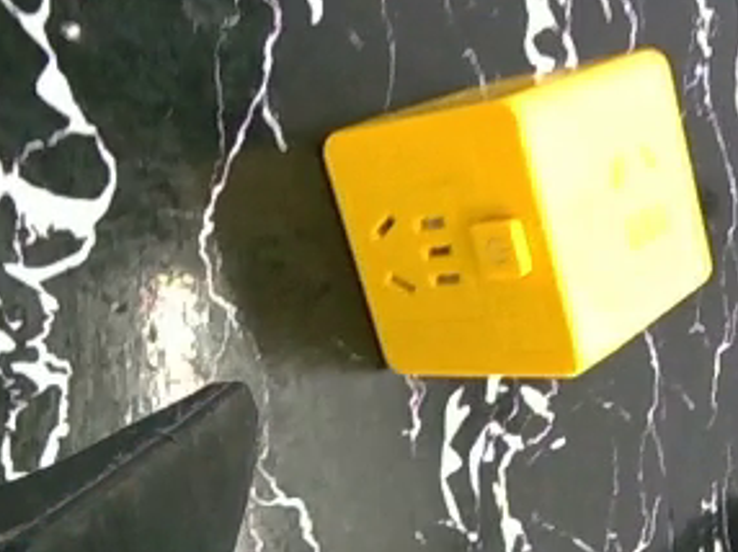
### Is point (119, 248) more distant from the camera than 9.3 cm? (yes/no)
yes

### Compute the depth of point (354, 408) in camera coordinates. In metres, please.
about 0.237 m

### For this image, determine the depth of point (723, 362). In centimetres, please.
about 35.6 cm

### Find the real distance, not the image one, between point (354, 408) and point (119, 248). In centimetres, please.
about 6.7 cm

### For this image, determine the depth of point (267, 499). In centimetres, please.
about 22.0 cm

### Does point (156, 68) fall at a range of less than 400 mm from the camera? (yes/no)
yes

